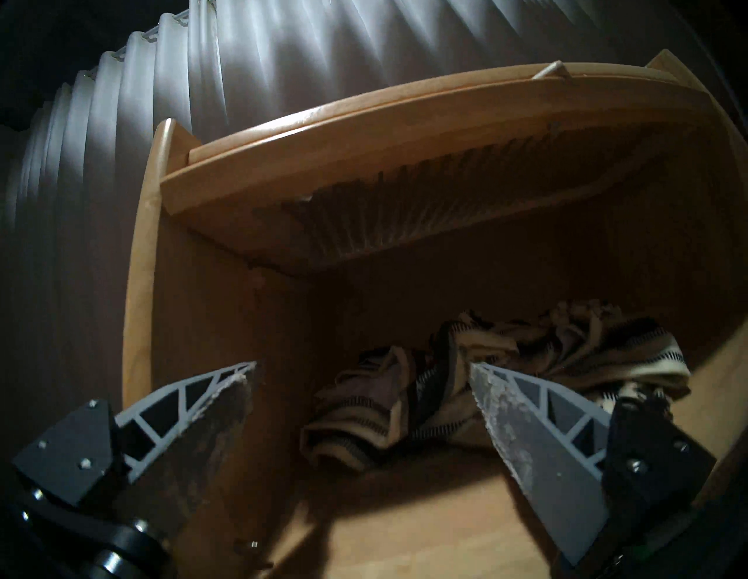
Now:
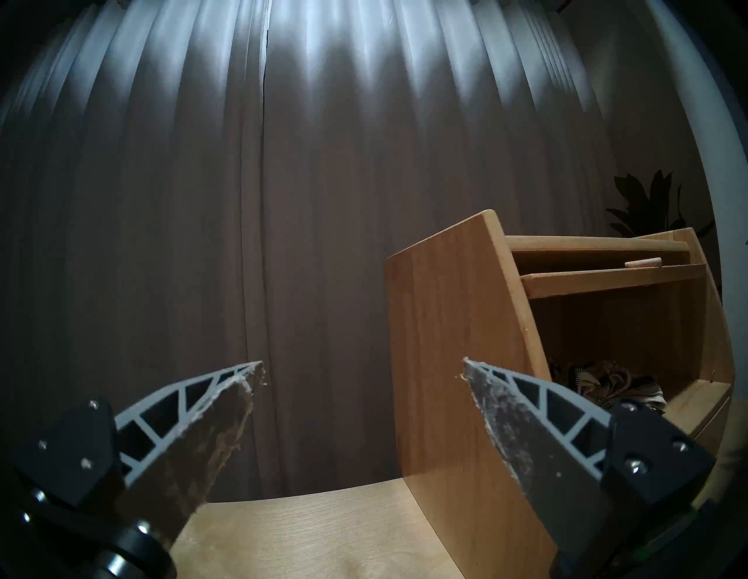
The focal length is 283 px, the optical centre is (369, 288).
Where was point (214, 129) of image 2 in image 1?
hidden
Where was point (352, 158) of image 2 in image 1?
hidden
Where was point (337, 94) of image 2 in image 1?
[293, 89]
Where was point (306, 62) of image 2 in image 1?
[262, 72]
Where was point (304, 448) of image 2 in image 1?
hidden
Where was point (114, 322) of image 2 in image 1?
hidden
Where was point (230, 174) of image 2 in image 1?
hidden
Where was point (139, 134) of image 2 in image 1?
[129, 187]
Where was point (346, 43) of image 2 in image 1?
[292, 37]
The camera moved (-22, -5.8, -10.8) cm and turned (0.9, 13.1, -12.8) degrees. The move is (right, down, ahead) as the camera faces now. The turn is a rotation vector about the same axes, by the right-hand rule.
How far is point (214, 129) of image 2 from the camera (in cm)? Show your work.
Match in image 1: hidden, so can't triangulate
Estimated depth ~ 95.2 cm
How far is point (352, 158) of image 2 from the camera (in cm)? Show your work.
Match in image 1: hidden, so can't triangulate
Estimated depth ~ 107.8 cm
